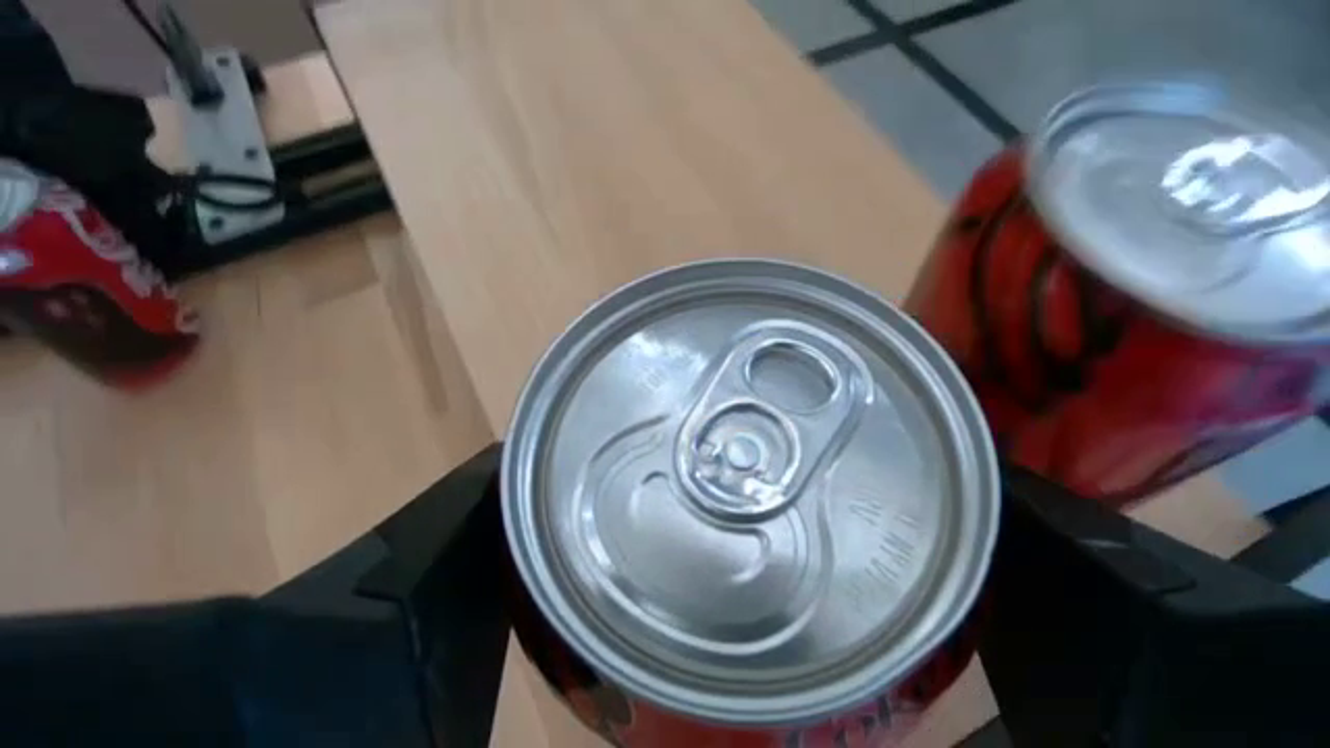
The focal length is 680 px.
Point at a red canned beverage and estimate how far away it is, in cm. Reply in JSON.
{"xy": [751, 456], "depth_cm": 7.9}
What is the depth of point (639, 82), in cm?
30.5
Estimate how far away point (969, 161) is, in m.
1.77
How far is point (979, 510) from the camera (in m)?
0.08
